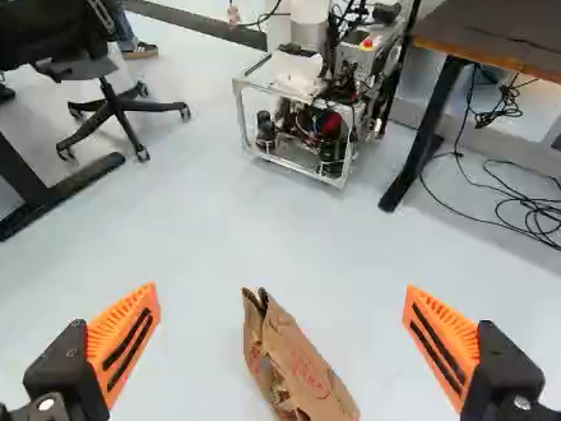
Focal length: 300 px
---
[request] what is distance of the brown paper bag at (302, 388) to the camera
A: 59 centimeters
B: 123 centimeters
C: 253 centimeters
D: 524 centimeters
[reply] A
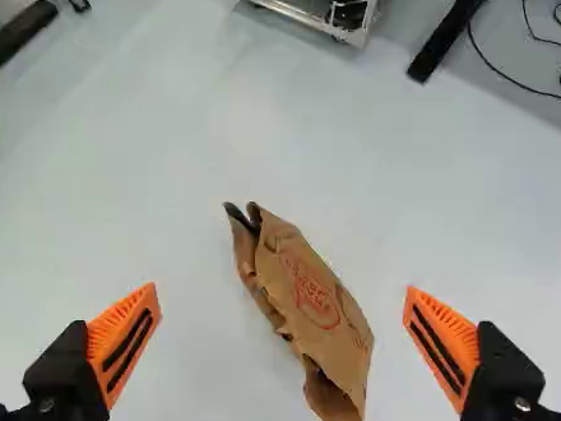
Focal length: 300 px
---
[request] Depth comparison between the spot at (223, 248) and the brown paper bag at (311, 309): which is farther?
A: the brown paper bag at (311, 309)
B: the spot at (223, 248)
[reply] B
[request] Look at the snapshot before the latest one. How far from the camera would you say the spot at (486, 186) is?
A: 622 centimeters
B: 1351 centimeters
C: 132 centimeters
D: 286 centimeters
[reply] C
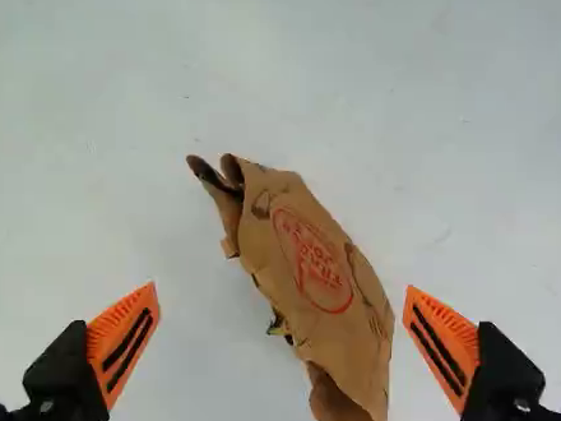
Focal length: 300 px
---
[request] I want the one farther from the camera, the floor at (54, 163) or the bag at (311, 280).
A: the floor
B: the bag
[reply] A
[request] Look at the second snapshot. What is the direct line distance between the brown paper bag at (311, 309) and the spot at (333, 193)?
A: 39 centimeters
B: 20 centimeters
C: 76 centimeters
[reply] A
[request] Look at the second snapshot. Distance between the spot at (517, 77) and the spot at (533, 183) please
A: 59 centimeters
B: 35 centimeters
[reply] B
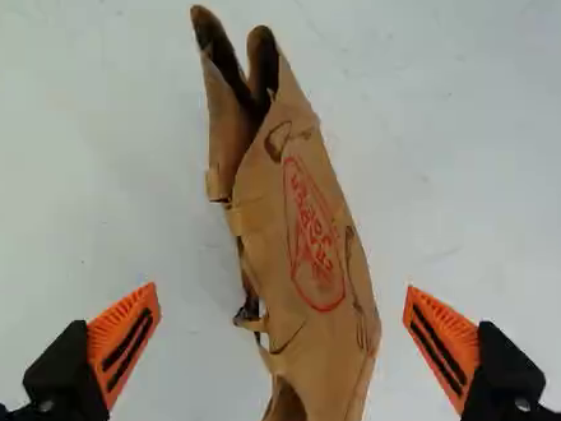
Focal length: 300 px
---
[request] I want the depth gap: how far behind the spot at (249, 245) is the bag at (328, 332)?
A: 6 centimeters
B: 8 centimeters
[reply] B
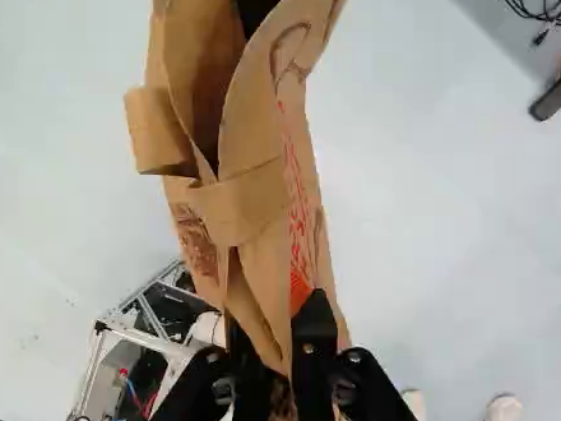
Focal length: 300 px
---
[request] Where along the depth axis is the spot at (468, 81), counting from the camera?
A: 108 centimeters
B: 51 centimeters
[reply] A
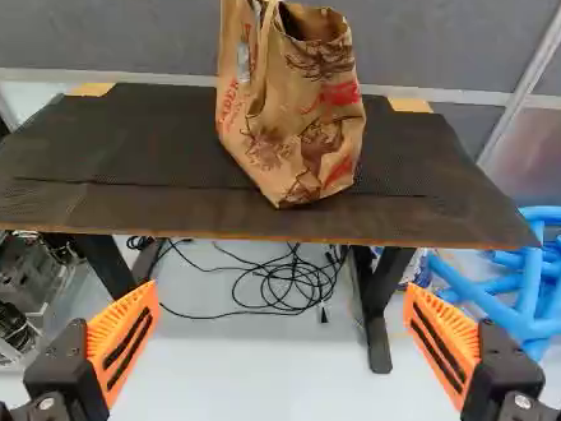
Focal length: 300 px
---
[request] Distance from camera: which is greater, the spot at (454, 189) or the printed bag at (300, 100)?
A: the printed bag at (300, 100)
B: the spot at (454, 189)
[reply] B
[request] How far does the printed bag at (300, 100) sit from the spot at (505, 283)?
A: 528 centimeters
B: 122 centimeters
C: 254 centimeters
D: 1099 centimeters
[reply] B
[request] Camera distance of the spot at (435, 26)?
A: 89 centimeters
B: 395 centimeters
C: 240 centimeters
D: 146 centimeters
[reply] A
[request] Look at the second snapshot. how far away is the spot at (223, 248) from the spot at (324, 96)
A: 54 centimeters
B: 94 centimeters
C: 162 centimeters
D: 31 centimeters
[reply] A
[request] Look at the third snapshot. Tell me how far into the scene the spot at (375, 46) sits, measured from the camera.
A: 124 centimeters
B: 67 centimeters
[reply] B
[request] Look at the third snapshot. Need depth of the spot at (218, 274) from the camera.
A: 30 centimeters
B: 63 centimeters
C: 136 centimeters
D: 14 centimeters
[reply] B
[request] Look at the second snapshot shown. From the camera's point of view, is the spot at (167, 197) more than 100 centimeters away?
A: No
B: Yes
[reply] A
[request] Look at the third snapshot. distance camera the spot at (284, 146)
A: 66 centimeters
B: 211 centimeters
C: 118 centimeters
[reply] A
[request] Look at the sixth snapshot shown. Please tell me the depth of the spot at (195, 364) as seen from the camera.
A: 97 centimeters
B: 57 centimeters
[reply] A
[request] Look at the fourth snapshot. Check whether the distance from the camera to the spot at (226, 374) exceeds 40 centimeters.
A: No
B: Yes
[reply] B
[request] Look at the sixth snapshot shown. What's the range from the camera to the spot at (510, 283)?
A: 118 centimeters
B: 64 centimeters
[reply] A
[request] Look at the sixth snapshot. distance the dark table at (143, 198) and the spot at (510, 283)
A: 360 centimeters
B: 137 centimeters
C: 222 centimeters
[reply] B
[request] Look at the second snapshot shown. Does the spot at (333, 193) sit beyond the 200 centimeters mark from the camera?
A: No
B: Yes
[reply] A
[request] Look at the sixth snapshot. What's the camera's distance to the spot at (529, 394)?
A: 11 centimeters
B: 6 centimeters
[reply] A
